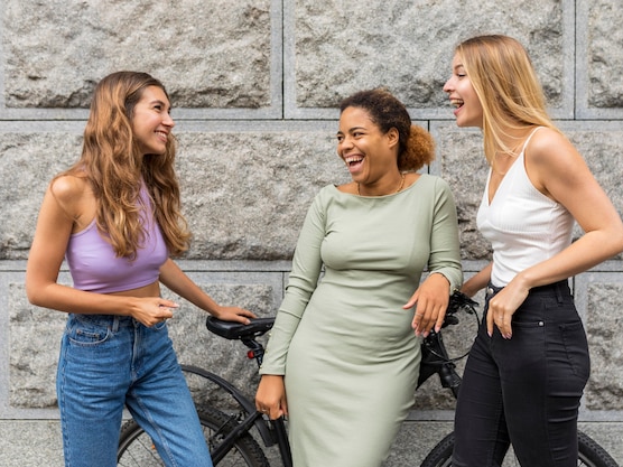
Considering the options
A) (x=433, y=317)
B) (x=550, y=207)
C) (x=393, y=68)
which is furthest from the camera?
(x=393, y=68)

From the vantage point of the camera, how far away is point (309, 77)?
3.50 meters

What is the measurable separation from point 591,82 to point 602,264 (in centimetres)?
80

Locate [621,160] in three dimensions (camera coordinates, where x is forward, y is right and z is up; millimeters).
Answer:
(3421, 1338, 314)

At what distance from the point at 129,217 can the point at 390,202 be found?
903mm

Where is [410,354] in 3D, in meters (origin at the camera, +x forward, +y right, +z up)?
(2.81, 0.35, -0.43)

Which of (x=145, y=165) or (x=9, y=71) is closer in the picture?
(x=145, y=165)

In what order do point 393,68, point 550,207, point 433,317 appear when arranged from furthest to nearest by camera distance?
point 393,68
point 433,317
point 550,207

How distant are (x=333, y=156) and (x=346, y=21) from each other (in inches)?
23.0

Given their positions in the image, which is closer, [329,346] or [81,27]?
[329,346]

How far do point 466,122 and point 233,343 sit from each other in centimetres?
163

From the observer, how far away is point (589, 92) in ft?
11.4

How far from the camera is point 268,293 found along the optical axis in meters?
3.52

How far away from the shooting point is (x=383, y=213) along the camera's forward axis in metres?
2.76

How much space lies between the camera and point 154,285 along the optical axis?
2.62 metres

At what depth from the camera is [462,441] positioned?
2.47 metres

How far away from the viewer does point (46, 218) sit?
2358 millimetres

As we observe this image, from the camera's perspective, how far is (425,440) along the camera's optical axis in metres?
3.57

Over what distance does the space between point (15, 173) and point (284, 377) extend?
1.59 meters

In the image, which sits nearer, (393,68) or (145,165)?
(145,165)

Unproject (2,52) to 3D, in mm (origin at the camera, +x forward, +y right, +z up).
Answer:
(3543, -1361, 800)

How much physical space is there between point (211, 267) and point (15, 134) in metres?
1.04

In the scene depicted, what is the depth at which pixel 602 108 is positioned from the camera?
3469 millimetres
